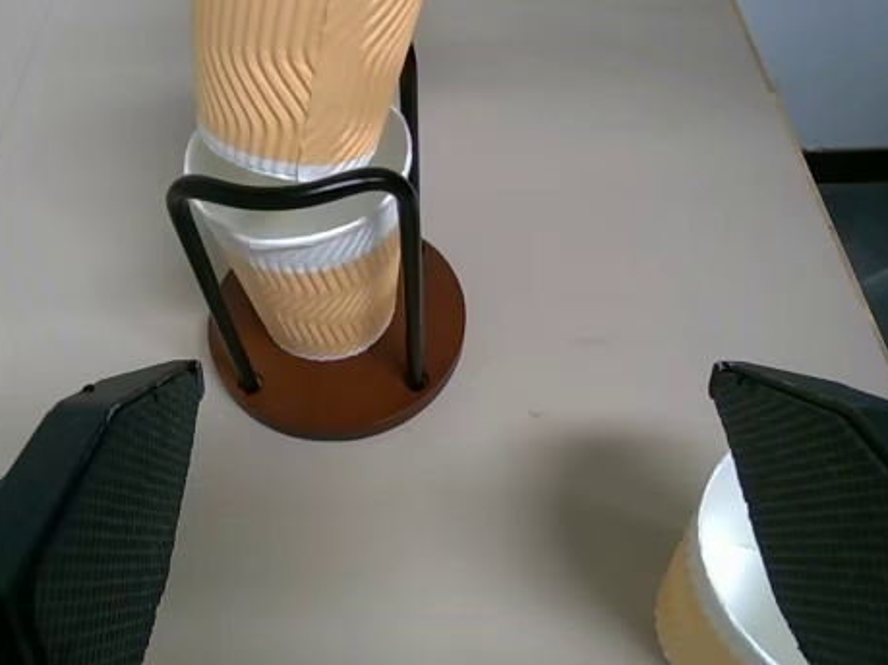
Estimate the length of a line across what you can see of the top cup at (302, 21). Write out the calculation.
Physical size ≈ 5.2 cm
Edges: (194, 21), (414, 21)
Apparent size = 414 - 194 = 220 px
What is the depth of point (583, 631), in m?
0.261
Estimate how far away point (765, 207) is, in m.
0.347
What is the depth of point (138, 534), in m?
0.080
